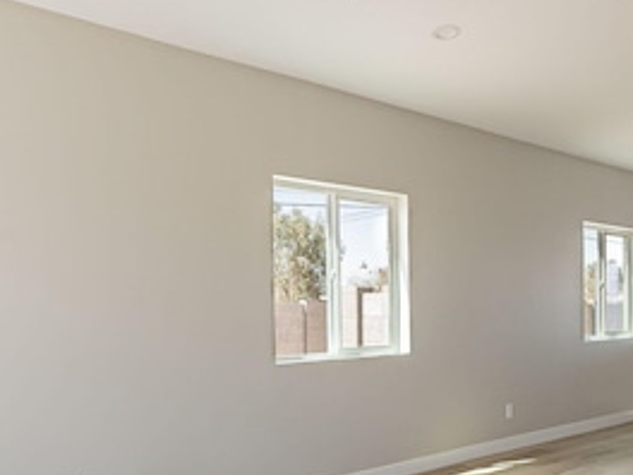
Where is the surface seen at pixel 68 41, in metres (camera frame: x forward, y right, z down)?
(3.90, -1.21, -0.96)

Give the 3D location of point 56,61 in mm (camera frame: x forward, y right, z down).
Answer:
(3850, -1253, -848)

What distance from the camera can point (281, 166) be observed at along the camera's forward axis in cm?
455

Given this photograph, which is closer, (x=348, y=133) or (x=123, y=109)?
(x=123, y=109)

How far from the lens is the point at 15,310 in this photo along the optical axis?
3.61 m

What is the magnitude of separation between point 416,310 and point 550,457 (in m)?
1.73

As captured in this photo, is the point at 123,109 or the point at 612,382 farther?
the point at 612,382

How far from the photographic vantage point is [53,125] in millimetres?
3803

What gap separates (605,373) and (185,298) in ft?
15.1

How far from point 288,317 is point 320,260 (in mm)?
487

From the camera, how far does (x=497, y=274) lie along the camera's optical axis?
5.72 metres

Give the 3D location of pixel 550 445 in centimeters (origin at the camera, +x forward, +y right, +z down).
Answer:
(577, 212, 188)

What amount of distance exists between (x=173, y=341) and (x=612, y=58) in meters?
3.28

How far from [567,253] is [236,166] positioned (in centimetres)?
357

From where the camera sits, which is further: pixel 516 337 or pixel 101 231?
pixel 516 337

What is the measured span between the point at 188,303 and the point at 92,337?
0.55 meters

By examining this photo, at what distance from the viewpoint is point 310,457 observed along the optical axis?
4.46m

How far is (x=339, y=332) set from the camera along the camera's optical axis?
4818 millimetres

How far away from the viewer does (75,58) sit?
391cm

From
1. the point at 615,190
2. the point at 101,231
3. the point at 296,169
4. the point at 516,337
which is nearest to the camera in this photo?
the point at 101,231

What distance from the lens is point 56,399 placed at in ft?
12.0

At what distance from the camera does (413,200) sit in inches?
205

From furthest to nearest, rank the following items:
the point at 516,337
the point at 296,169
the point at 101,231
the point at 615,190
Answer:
the point at 615,190, the point at 516,337, the point at 296,169, the point at 101,231
